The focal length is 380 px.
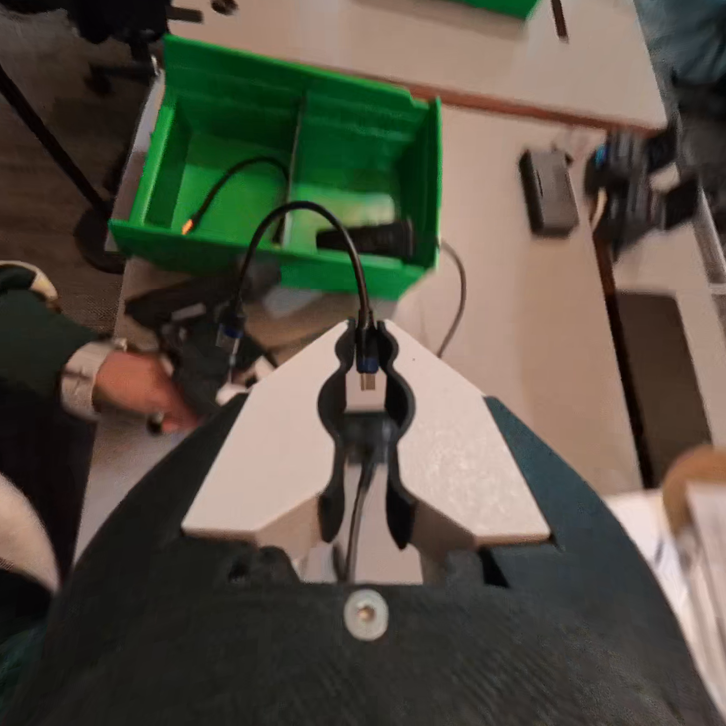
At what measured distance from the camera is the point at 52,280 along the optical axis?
1078 millimetres

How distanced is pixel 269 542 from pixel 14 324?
34.8cm

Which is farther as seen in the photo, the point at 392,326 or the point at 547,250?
the point at 547,250

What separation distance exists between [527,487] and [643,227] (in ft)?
1.828

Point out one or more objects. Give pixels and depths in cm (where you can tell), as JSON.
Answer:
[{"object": "short black cable", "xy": [224, 180]}, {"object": "dark hub", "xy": [366, 239], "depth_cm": 36.5}, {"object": "open green bin", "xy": [289, 178]}]

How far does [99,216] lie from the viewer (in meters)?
1.106

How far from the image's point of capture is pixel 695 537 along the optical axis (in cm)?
27.4

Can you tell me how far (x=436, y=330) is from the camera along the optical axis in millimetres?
440

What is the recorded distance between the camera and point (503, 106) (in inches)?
21.73

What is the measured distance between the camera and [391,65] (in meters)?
0.520

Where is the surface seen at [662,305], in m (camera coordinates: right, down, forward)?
(0.410, -0.080, 0.505)

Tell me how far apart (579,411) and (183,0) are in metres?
0.726

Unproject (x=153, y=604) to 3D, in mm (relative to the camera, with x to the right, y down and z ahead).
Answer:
(-30, 35, 55)

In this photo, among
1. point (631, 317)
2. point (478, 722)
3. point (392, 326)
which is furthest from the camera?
point (631, 317)

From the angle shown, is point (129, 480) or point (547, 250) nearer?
point (129, 480)

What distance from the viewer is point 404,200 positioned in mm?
458

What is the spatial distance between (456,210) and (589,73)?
0.381 meters

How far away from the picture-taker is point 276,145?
1.496 feet
